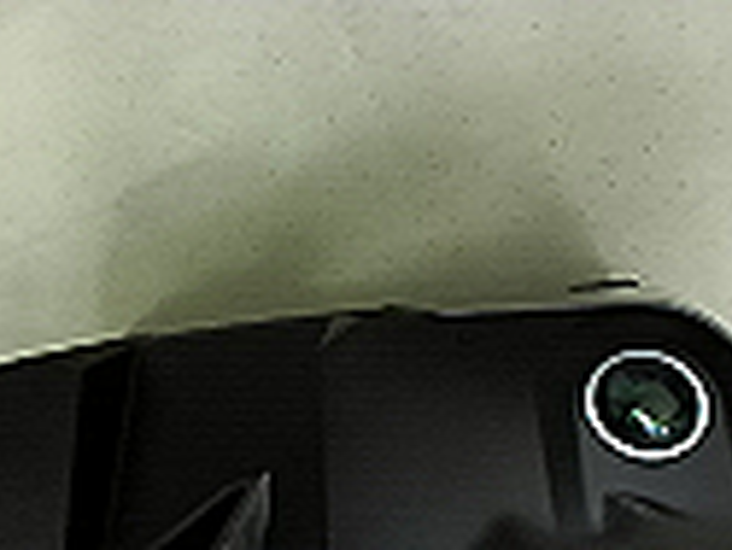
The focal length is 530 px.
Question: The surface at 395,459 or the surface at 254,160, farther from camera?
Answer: surface at 254,160

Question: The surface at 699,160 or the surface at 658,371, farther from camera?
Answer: surface at 699,160

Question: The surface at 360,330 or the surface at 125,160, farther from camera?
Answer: surface at 125,160

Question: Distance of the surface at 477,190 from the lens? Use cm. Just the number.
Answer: 59.8

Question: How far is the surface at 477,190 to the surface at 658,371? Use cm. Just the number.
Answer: 37.3

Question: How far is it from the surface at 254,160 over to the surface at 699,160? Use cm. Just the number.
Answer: 50.7

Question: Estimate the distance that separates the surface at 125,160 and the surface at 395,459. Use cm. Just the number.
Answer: 64.4

